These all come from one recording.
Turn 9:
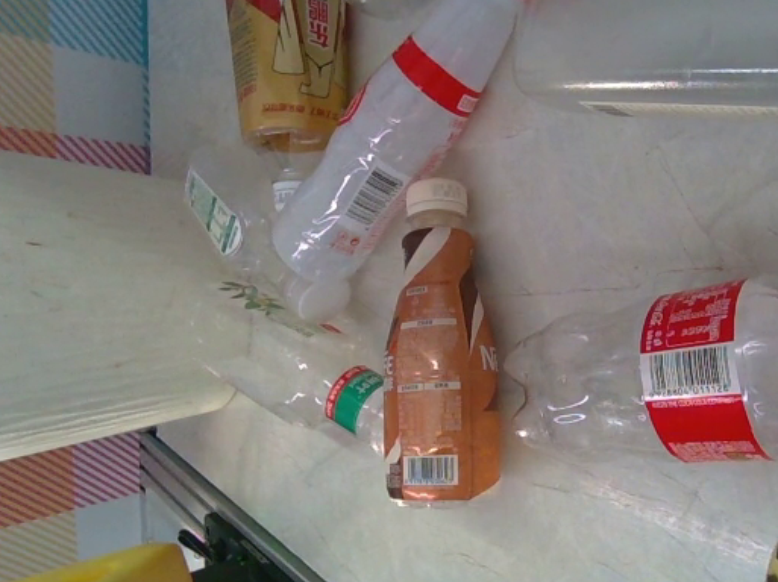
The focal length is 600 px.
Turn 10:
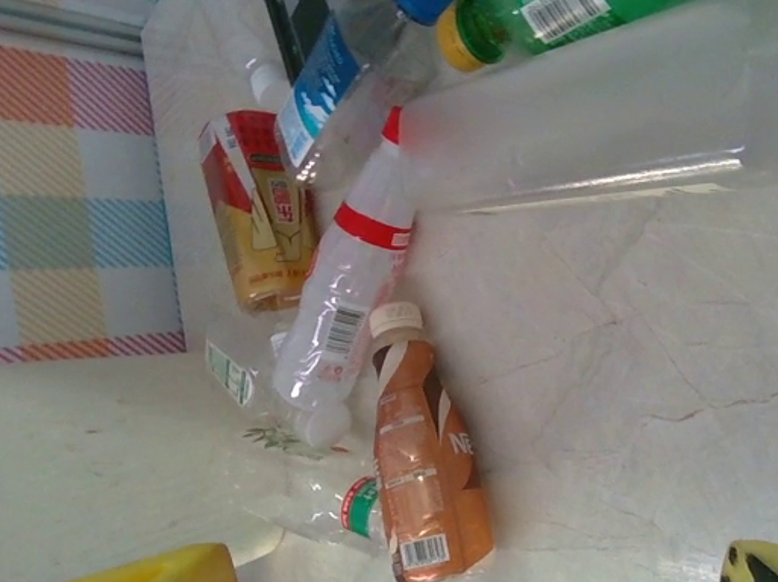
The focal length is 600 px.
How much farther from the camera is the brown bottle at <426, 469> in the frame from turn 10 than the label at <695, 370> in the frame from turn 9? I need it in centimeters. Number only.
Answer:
13.8
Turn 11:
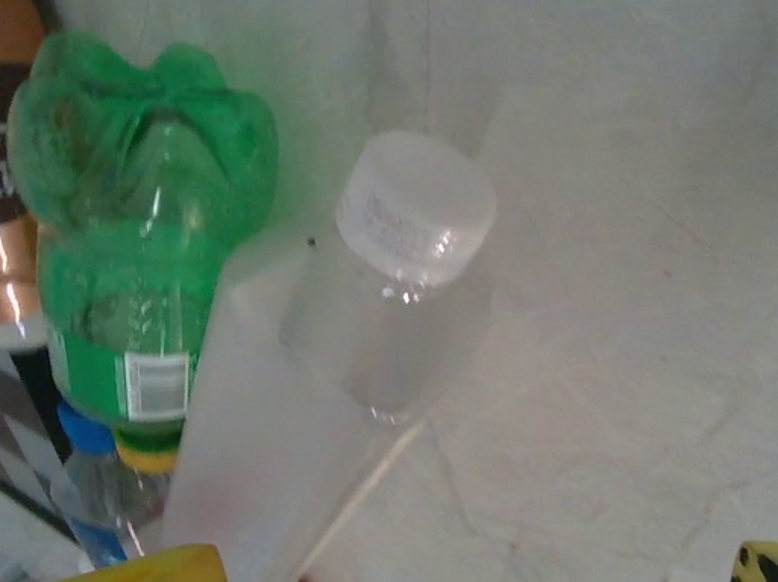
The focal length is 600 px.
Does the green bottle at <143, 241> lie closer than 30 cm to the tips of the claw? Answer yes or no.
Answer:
yes
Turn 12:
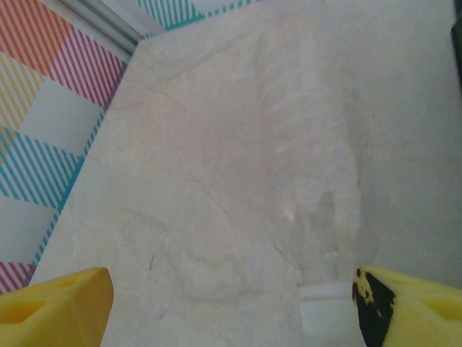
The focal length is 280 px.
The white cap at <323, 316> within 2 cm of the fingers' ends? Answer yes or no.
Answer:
no
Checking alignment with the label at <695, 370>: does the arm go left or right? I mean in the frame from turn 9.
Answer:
right
